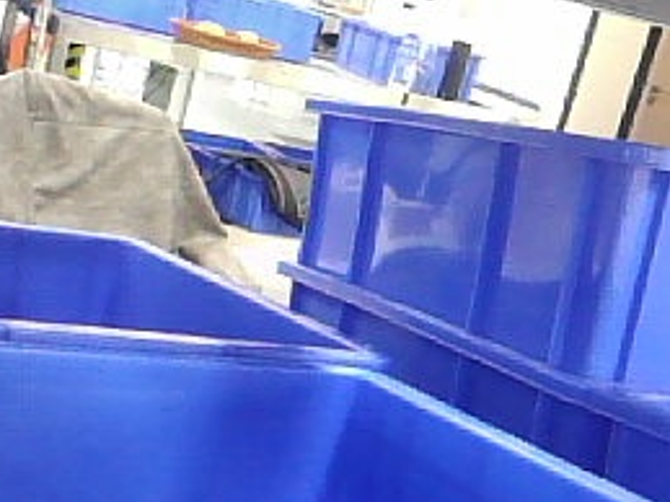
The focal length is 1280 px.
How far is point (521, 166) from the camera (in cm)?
86.5
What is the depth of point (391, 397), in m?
0.66
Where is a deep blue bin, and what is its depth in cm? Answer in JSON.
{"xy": [635, 265], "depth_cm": 79.3}
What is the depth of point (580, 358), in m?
0.80
